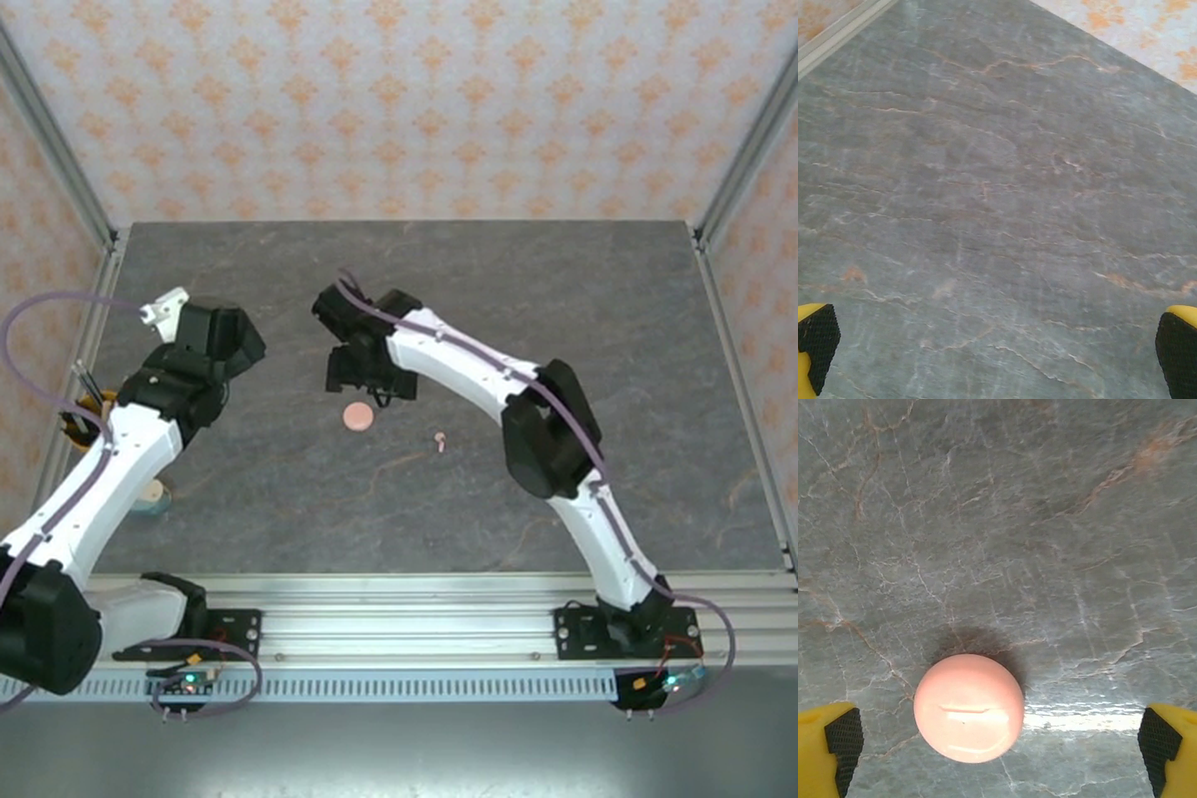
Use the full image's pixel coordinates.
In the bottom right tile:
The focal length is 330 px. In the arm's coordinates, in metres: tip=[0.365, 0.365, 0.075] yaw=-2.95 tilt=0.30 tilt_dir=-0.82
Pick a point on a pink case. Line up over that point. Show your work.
Pink case: at (968, 708)
Where the gripper would land: (1020, 648)
Offset right in the picture ≈ -0.019 m
Offset up in the picture ≈ -0.019 m
Picture right, in the arm's axes = (cos(yaw), sin(yaw)) = (cos(-2.95), sin(-2.95)) = (-0.982, -0.190)
Picture up, in the arm's axes = (-sin(yaw), cos(yaw)) = (0.190, -0.982)
Move = offset right × picture right + offset up × picture up = -0.019 × (-0.982, -0.190) + (-0.019) × (0.190, -0.982) = (0.015, 0.022) m
Goal = tip + move = (0.365, 0.365) + (0.015, 0.022) = (0.380, 0.387) m
Distance to move = √(0.015² + 0.022²) = 0.027 m
Lined up before the move (within 0.02 m)? 0.027 ≥ 0.02, so no
